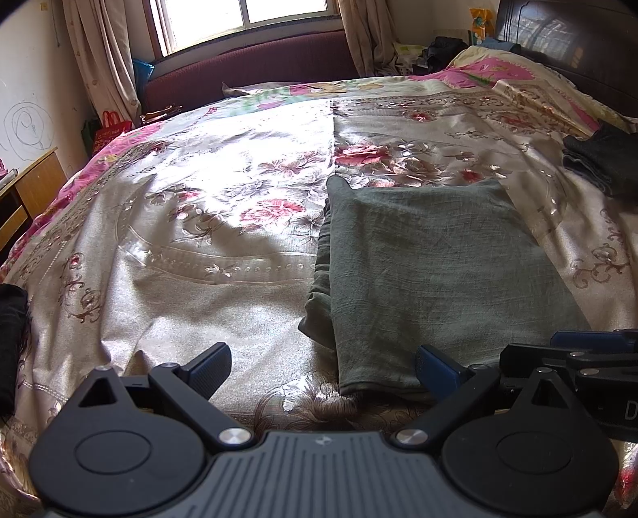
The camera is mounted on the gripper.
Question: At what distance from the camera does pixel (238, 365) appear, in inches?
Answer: Estimated at 7.5 in.

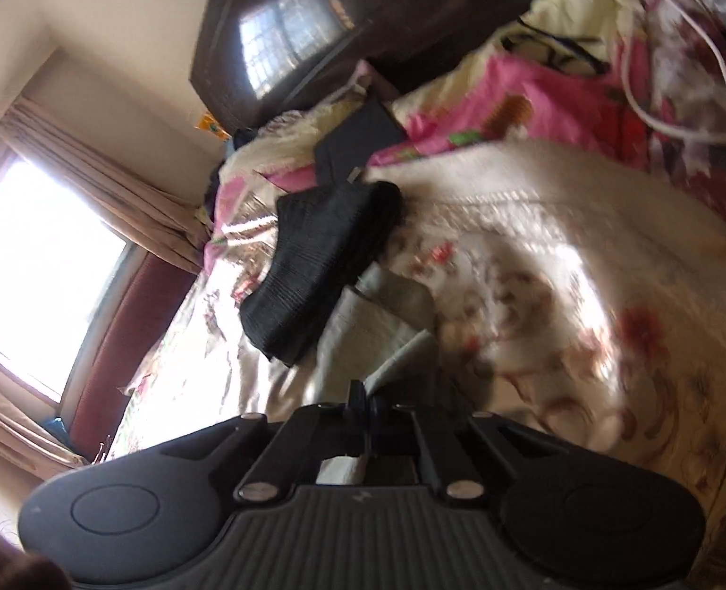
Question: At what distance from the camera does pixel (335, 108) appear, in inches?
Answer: Estimated at 25.7 in.

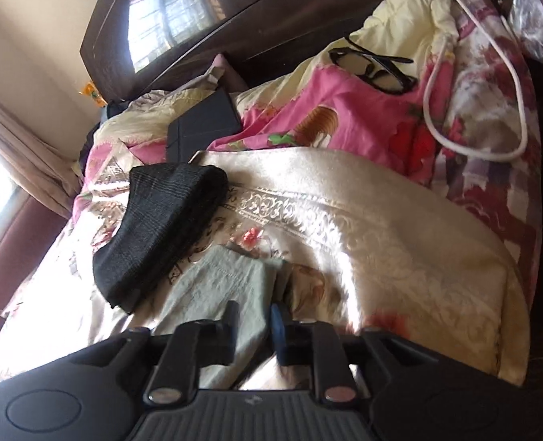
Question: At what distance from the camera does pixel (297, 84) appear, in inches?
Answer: Estimated at 16.1 in.

